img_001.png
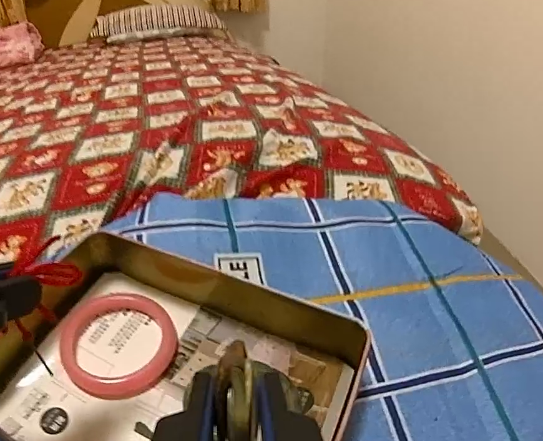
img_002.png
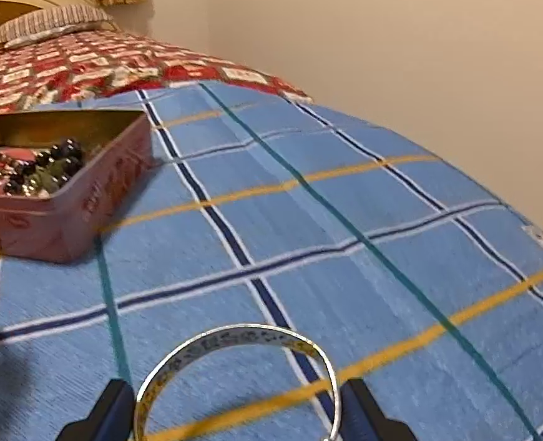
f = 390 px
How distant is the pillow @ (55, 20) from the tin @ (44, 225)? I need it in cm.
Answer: 192.9
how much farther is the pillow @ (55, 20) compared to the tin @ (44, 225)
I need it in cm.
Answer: 133.0
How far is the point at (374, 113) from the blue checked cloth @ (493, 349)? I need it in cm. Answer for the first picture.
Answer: 183.1
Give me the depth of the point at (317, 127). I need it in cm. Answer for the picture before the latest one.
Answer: 57.4
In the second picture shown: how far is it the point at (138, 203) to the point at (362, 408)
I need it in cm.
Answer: 21.9
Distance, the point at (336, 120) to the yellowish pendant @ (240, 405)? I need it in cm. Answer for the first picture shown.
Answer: 59.7
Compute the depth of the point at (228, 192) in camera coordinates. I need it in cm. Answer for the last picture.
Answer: 27.6
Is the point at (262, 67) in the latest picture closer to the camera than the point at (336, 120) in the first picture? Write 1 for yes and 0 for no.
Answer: 0
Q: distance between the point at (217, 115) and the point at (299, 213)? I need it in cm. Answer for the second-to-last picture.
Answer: 31.6
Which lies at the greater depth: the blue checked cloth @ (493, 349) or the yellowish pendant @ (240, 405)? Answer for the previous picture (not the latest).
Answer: blue checked cloth
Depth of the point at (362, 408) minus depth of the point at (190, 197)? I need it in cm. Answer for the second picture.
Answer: -18.1
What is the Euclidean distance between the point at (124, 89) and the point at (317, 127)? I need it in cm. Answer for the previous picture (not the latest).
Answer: 48.7
